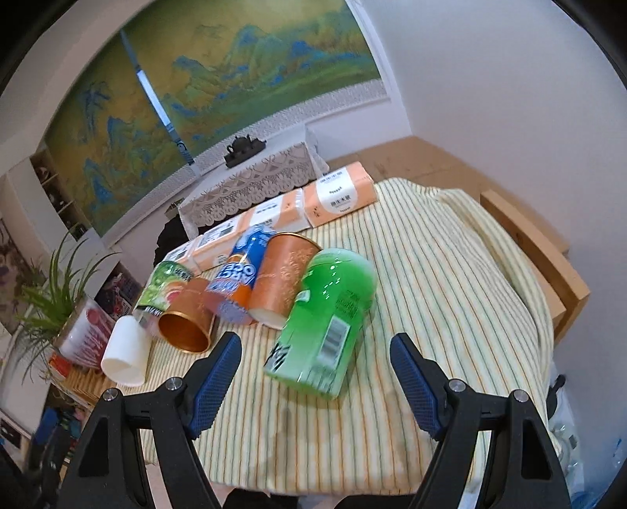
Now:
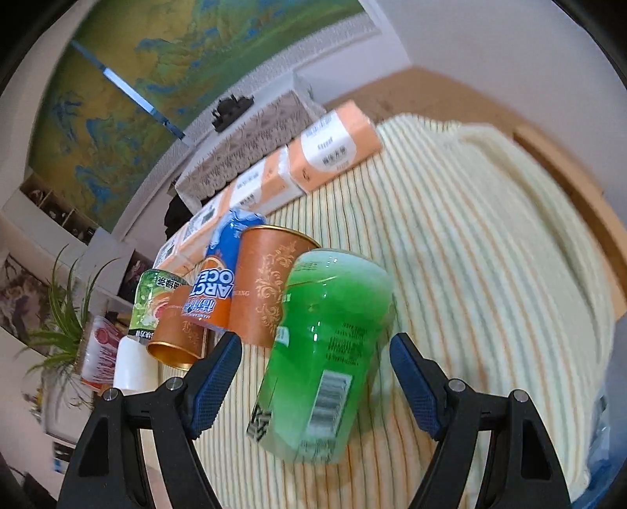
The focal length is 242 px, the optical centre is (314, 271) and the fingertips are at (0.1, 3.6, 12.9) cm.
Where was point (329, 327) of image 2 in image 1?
[337, 290]
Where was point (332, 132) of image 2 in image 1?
[341, 182]
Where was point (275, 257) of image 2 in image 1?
[297, 255]
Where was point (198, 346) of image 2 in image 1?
[207, 328]
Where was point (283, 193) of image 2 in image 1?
[294, 224]
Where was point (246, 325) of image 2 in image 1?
[267, 298]
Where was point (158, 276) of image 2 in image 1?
[175, 267]
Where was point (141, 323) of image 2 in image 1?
[152, 301]
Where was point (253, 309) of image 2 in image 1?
[276, 286]
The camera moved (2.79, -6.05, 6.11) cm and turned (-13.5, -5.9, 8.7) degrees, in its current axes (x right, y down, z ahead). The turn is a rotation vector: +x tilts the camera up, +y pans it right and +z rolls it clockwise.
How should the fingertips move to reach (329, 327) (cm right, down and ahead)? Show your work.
Same point in image 1: (337, 290)
Lens distortion: small
Corrected for the turn = (337, 290) rotated by (13.5, 5.9, -8.7) degrees = (361, 227)
Shift in y = 227 - 327 = -100 px
Pixels from centre = 227 - 271 = -44 px
Depth = (focal length * move down - pixels from centre * move ahead) / shift = (242 * (-6.05) - (-44) * 6.11) / (-100) = (-1464.1 - (-268.84)) / (-100) = -1195.26 / (-100) = 12.0 cm
Right of the camera = (x - centre x) * depth / focal length = (329 - 314) * 12.0 / 242 = 0.7 cm
Down from the camera = (y - centre y) * depth / focal length = (327 - 271) * 12.0 / 242 = 2.8 cm
Offset = (right, down, depth) - fingertips = (0.7, 2.8, 12.0) - (0.1, 3.6, 12.9) = (0.6, -0.8, -0.9) cm
Would closing now pinch that exact spot? maybe
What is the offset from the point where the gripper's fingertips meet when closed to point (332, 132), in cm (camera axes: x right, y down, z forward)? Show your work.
Same point in image 1: (341, 182)
Lens distortion: too large to triangulate
Depth ≈ 23.7 cm
Right of the camera ≈ 1.9 cm
Down from the camera ≈ -15.5 cm
Offset = (right, down, depth) - fingertips = (1.9, -15.5, 23.7) - (0.1, 3.6, 12.9) = (1.8, -19.1, 10.8) cm
Would closing now pinch that exact spot? no
